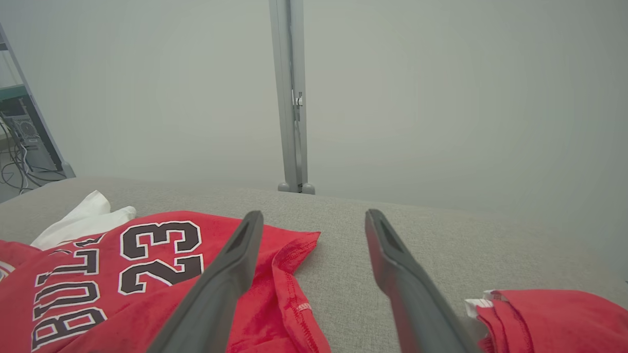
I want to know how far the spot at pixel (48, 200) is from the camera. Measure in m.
around 0.454 metres

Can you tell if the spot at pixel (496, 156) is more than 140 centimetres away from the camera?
no

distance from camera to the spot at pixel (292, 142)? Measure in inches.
around 28.5 inches

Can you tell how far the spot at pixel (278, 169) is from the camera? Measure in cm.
around 76.7 centimetres

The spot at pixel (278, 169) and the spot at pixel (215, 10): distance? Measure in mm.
around 422 millimetres

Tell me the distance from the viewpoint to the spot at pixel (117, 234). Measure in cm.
around 26.0 centimetres

